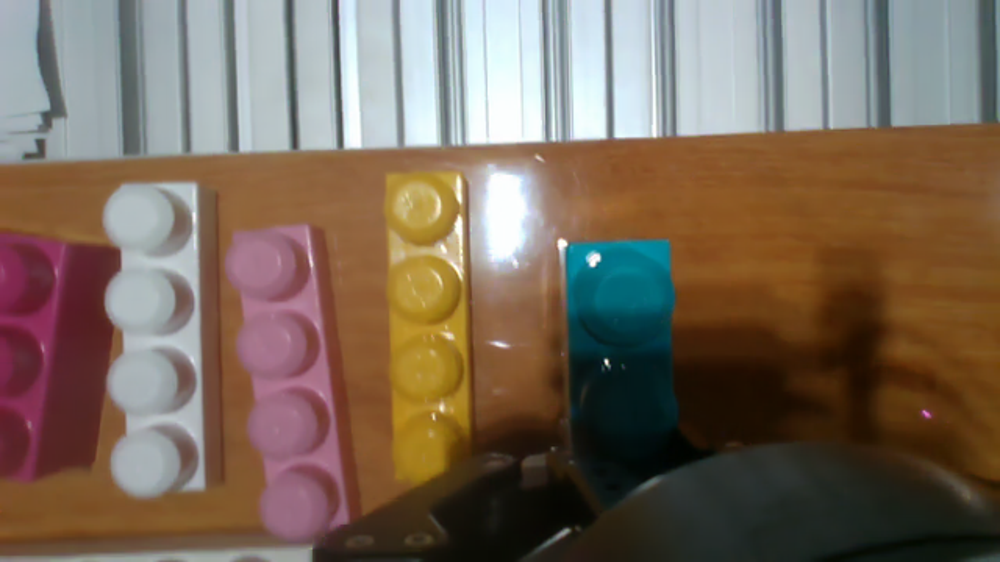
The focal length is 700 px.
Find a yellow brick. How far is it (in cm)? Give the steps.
Location: (425, 195)
Opposite edges: (391, 328), (468, 326)
Size in pixels = √((468 - 391)² + (328 - 326)²) = 77 px
Actual size ≈ 3.0 cm
Depth = focal length · actual size / size in pixels = 700 · 3.0 / 77 = 27.3 cm
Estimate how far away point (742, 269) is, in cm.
29.7
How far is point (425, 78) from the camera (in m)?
0.30
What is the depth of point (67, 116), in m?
0.30
